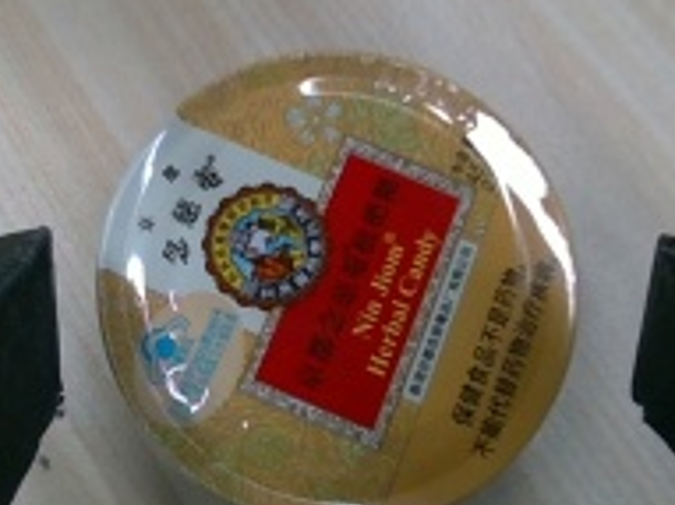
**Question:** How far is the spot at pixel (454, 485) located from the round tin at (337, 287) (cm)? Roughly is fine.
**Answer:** 3 cm

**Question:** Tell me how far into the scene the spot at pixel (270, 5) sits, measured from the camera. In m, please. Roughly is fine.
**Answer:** 0.15 m

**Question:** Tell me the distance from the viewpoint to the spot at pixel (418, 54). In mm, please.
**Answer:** 148 mm

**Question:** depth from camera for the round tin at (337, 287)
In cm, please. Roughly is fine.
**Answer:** 11 cm

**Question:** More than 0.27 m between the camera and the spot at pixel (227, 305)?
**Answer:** no

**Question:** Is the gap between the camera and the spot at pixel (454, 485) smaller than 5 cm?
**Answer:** no

